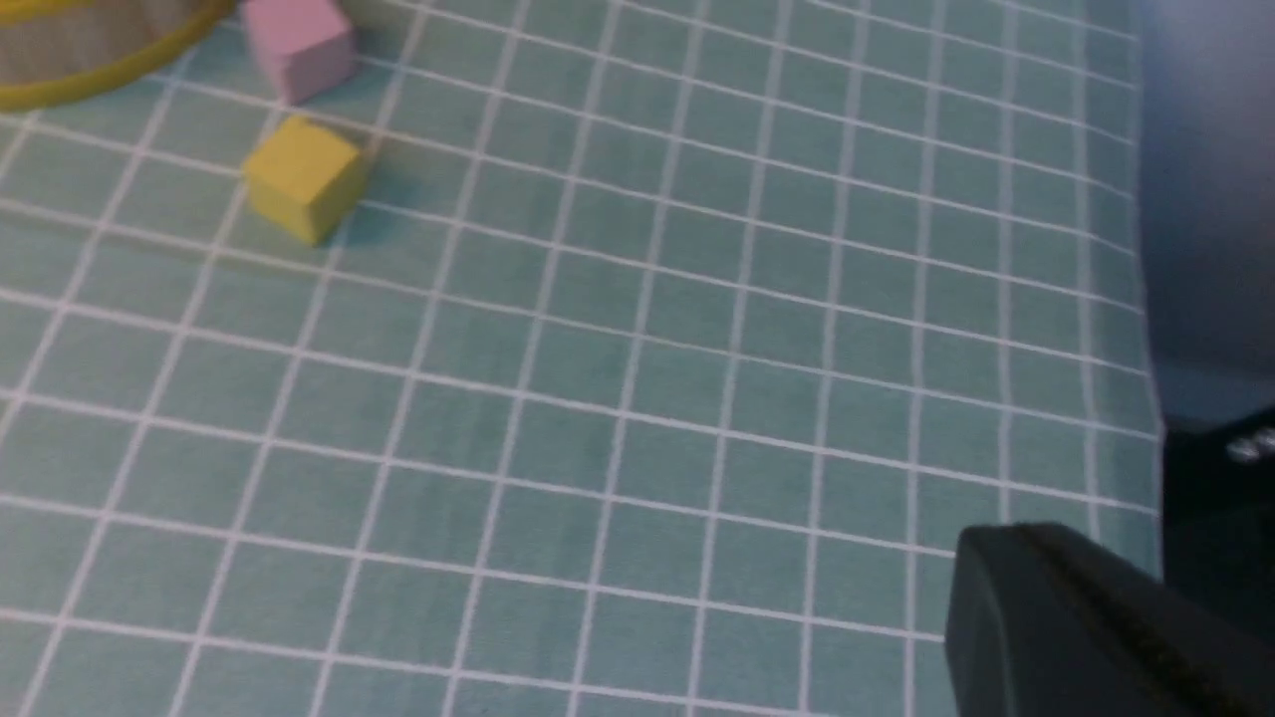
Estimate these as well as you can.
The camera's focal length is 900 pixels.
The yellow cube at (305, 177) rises 4 cm from the table.
